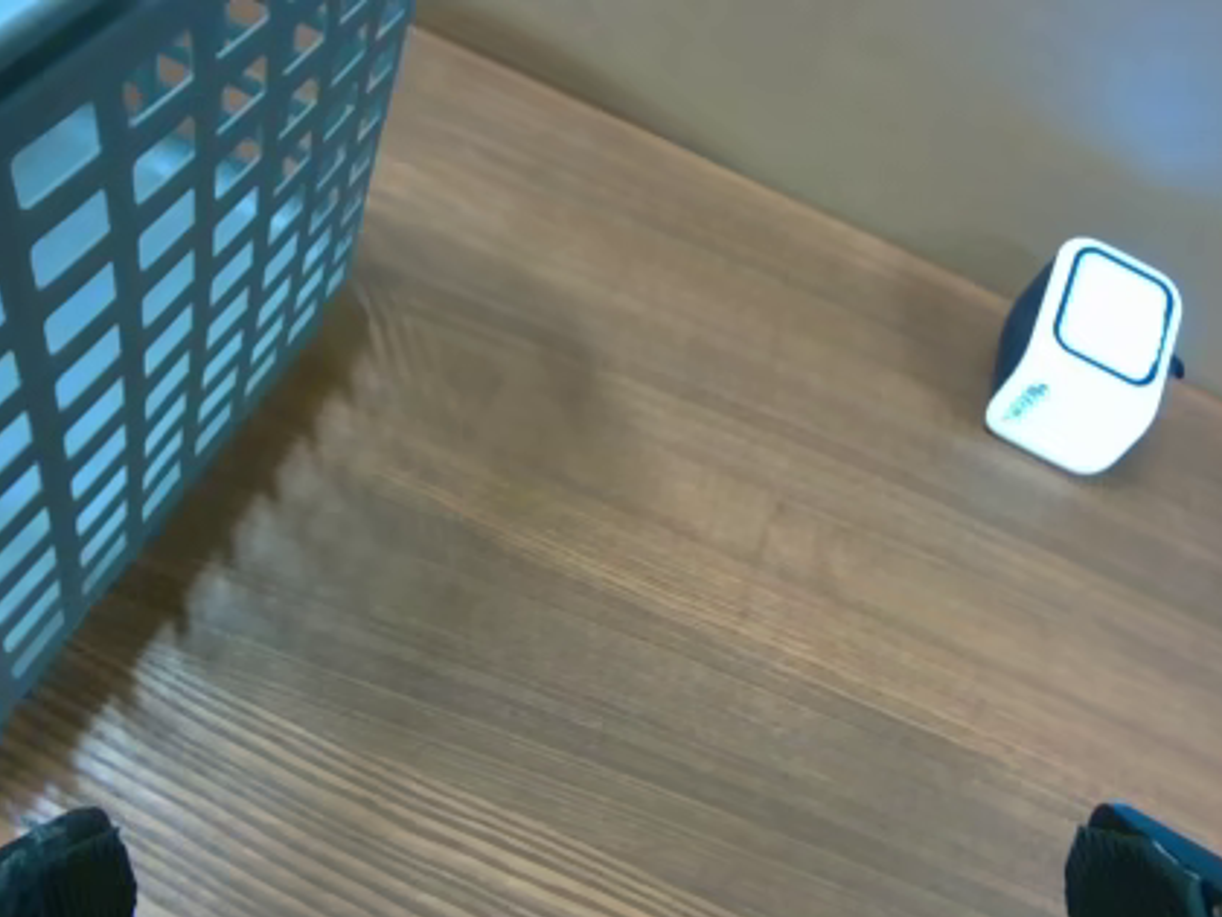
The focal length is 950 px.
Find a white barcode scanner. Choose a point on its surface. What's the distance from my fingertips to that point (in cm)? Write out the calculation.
Where the fingertips would meet: at (596, 860), depth ≈ 9.5 cm
White barcode scanner: at (1089, 330), depth ≈ 57.8 cm
Ahead = object depth − fingertip depth = 57.8 − 9.5 = 48.3 cm
Right of the fingertips ≈ 29.8 cm
Down from the fingertips ≈ -15.4 cm
Straight-line distance = √(ahead² + right² + down²) = √(48.3² + 29.8² + (-15.4)²) = 58.8 cm
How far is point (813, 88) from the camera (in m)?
0.632
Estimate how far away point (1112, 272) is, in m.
0.595
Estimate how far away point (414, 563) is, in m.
0.437
